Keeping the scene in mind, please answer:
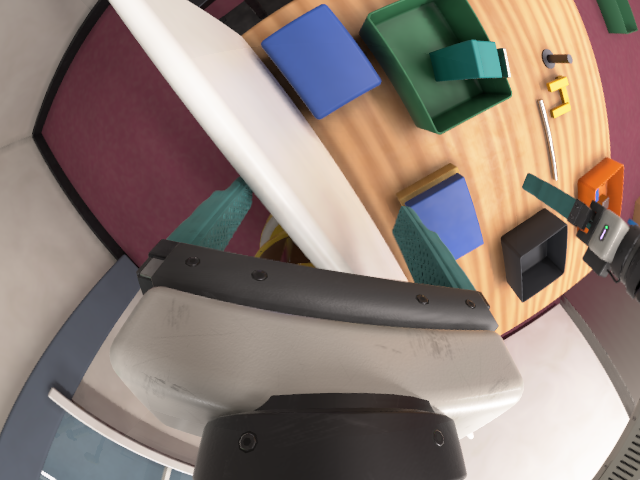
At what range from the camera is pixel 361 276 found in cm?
7.8

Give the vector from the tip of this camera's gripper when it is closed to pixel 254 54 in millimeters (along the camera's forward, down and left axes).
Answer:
(149, -286, 115)

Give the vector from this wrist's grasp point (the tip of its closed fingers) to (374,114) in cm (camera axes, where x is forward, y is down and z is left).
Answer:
(23.6, -20.8, -9.7)

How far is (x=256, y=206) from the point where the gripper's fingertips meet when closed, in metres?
1.178

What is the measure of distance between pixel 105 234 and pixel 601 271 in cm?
224.8

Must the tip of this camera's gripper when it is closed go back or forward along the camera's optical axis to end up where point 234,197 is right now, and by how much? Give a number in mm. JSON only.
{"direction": "back", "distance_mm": 48}

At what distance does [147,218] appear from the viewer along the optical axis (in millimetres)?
1338

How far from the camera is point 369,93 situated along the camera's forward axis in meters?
0.400

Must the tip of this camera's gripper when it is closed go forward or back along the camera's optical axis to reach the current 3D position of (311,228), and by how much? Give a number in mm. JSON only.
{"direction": "back", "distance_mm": 31}

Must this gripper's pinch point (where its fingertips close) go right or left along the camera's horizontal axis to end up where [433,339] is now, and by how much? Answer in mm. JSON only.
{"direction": "right", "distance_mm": 25}

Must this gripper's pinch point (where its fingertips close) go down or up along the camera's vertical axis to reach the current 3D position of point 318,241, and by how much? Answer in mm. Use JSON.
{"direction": "down", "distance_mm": 27}

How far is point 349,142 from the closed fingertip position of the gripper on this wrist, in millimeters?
314

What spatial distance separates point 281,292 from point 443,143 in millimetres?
503

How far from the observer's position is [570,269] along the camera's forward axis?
2.010 ft

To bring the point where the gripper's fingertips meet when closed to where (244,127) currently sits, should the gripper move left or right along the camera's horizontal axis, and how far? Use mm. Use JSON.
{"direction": "left", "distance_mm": 47}

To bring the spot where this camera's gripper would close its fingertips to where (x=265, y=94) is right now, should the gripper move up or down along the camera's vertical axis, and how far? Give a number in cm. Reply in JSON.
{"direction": "up", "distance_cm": 12.5}

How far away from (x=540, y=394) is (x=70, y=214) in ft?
13.140

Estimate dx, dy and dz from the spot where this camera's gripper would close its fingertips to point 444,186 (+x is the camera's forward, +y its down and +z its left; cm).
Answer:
(24.3, -7.5, -23.0)

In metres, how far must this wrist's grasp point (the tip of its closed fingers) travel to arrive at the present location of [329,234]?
0.027

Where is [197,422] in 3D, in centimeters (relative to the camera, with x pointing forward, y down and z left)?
(4.5, 4.5, 3.0)
